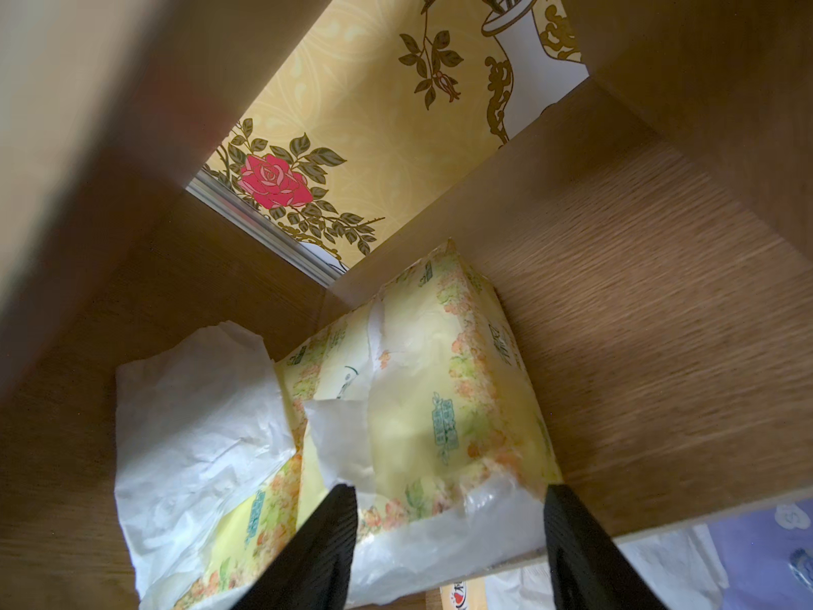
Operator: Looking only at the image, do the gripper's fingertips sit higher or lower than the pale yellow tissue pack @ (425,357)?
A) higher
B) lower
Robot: B
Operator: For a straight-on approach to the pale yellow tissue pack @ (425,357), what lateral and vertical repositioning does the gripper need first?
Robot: 8 millimeters left, then 13 millimeters up
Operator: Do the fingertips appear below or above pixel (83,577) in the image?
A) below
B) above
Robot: B
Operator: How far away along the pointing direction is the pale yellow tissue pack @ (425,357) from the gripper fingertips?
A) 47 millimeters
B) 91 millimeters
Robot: A
